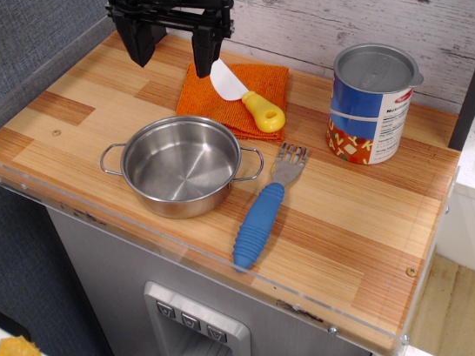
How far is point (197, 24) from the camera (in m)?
0.384
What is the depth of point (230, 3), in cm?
36.9
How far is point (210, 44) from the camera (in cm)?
38.7
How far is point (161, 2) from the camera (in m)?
0.372
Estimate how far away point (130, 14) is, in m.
0.394
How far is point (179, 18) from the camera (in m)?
0.389
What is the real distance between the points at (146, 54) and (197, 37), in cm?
6.6
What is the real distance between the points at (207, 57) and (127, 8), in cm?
6.9
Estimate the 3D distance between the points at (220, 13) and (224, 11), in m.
0.015
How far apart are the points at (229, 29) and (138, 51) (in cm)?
8.0
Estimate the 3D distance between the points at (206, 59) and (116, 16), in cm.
7.4
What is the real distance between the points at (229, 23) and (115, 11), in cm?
8.6
